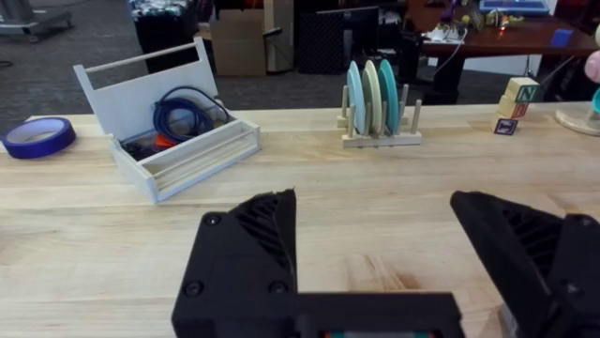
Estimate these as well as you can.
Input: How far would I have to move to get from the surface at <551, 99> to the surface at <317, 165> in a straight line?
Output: 2.74 meters
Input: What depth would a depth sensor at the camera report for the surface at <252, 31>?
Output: 3.02 meters
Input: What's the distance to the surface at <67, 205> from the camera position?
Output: 0.44 meters
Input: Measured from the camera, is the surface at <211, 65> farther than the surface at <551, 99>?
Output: yep
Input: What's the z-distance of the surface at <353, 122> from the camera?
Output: 0.54 meters
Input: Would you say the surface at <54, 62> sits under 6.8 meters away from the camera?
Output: yep
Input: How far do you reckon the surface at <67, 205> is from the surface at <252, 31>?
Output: 2.88 meters
